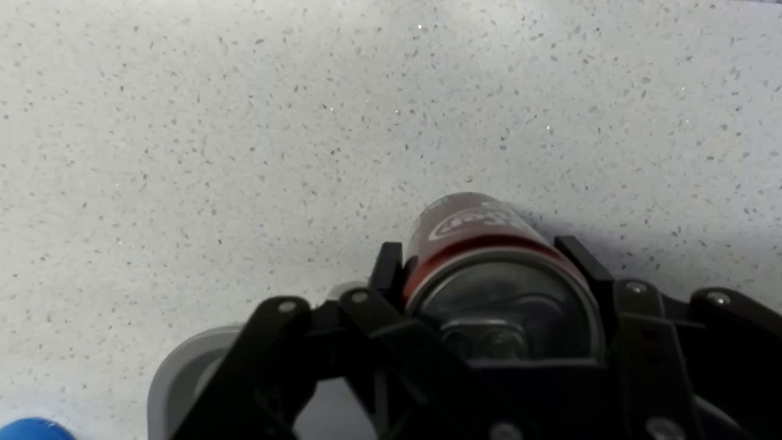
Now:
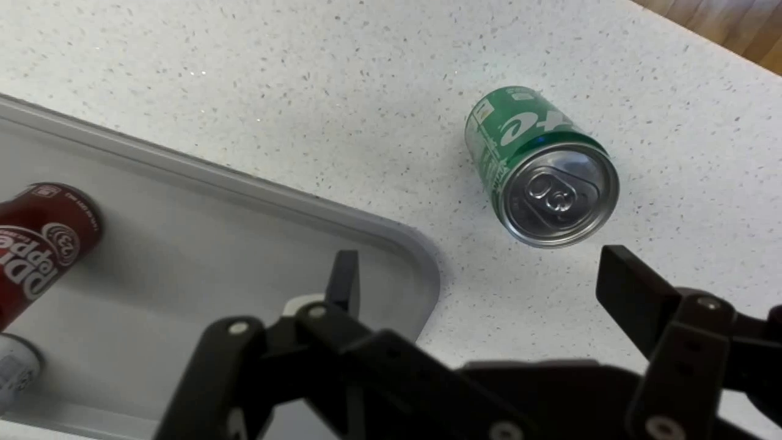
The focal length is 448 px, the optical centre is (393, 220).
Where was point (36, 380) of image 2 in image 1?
out of view
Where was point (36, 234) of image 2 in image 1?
out of view
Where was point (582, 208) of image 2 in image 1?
moved
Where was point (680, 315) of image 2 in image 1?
on the gripper
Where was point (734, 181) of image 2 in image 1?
out of view
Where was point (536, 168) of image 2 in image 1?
moved
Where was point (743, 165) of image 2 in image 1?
out of view
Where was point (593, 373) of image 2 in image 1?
on the gripper
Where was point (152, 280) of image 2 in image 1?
out of view
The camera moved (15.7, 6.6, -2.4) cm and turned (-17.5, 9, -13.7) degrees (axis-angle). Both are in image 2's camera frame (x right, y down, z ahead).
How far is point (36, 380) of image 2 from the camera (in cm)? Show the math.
Same point in image 1: out of view, so can't triangulate
Estimated depth ≈ 38.2 cm
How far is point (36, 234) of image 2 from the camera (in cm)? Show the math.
Same point in image 1: out of view, so can't triangulate
Estimated depth ≈ 26.3 cm
